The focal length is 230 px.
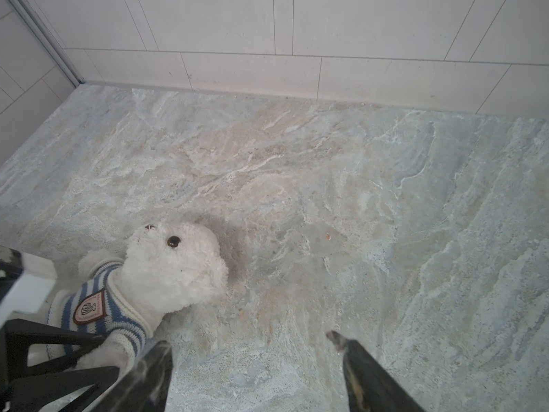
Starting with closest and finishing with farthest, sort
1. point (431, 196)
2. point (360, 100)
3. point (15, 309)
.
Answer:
point (15, 309) → point (431, 196) → point (360, 100)

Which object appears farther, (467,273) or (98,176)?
(98,176)

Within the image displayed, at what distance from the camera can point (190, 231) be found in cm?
28.7

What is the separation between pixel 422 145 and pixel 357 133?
4.41 inches

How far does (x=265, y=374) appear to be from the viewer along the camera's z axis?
0.903 ft

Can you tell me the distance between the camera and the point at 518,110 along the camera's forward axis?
0.482 meters

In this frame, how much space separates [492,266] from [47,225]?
2.409 feet

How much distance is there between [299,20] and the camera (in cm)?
45.8

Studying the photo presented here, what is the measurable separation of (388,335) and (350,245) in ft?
0.385

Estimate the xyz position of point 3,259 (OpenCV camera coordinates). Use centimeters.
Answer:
(-16.8, 3.0, 12.6)

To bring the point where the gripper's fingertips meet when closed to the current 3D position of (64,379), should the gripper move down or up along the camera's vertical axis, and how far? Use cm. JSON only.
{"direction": "down", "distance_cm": 6.6}

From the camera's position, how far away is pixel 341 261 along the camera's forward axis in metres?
0.346

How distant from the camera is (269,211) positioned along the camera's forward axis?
0.395 metres

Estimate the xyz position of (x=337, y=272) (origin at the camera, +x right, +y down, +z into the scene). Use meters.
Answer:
(0.088, 0.091, 0.337)

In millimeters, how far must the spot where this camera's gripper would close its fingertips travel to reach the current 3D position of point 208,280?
196

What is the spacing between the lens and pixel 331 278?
33.3 centimetres

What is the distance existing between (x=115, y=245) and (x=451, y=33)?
2.129ft

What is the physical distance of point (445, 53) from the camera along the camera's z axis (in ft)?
1.460

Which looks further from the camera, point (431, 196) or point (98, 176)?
point (98, 176)

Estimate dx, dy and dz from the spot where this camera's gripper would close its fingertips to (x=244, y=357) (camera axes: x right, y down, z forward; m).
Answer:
(-0.029, 0.126, 0.195)

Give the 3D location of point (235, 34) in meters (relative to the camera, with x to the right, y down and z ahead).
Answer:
(-0.085, -0.333, 0.500)

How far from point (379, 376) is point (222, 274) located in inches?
9.22

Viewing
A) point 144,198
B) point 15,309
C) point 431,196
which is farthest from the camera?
point 144,198

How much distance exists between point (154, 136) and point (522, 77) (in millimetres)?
690

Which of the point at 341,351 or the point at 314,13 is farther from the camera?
the point at 314,13

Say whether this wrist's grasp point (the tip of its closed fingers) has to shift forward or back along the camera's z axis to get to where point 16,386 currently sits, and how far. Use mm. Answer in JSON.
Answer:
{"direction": "forward", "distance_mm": 40}

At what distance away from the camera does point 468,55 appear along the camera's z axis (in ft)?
1.443
